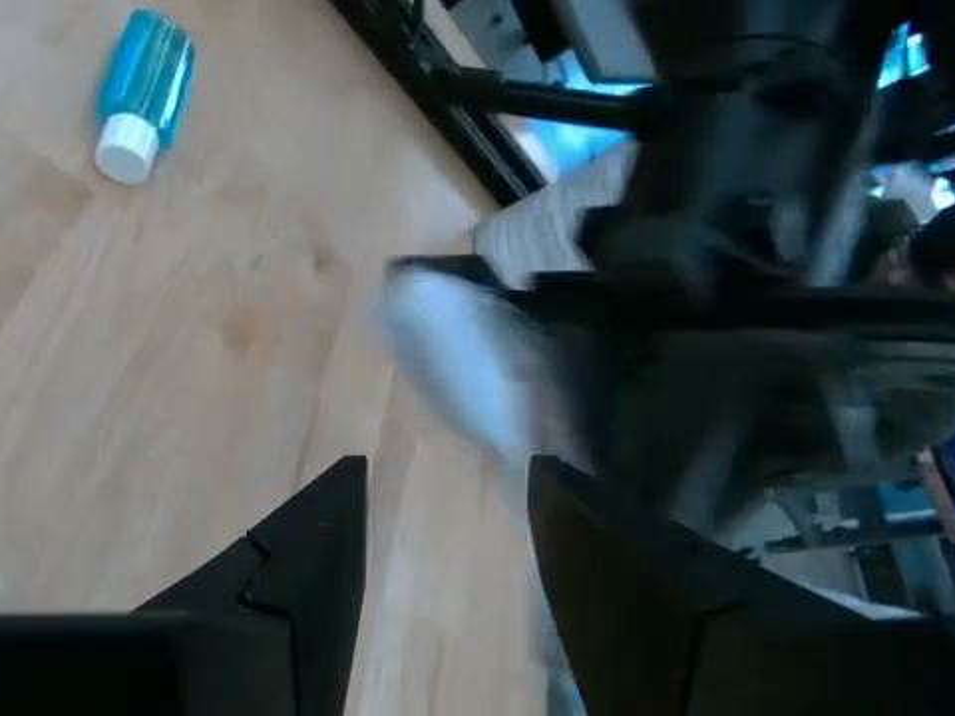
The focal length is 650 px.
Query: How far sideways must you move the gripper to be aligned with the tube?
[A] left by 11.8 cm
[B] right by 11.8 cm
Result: A
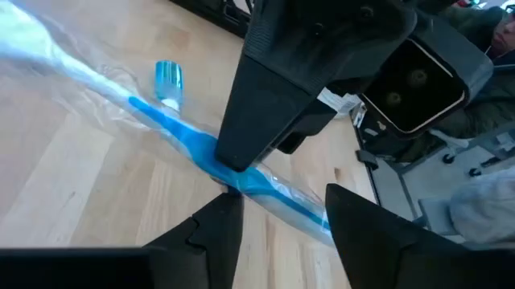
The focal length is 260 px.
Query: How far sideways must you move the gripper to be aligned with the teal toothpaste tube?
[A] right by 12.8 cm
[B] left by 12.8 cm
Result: B
